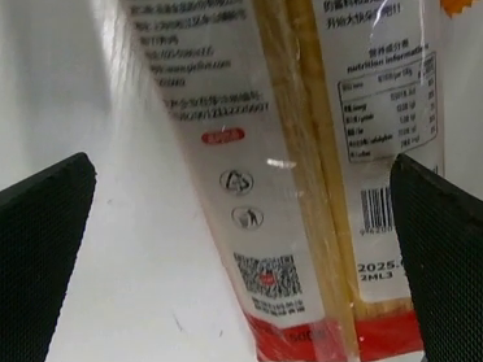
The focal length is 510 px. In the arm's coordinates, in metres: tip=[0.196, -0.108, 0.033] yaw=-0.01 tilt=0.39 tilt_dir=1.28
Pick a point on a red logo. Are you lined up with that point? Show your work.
Red logo: pixel (231, 134)
Going straight down, the gripper lands at: (237, 153)
Offset right in the image ≈ -0.002 m
Offset up in the image ≈ 0.007 m
Image right, in the arm's axes = (cos(yaw), sin(yaw)) = (cos(-0.01), sin(-0.01)) = (1.000, -0.010)
Image up, in the arm's axes = (-sin(yaw), cos(yaw)) = (0.010, 1.000)
Move = offset right × image right + offset up × image up = -0.002 × (1.000, -0.010) + 0.007 × (0.010, 1.000) = (-0.002, 0.007) m
New position = tip + move = (0.196, -0.108) + (-0.002, 0.007) = (0.194, -0.101) m
Distance to move = √((-0.002)² + 0.007²) = 0.007 m
Lined up (within 0.02 m)? 0.007 < 0.02, so yes
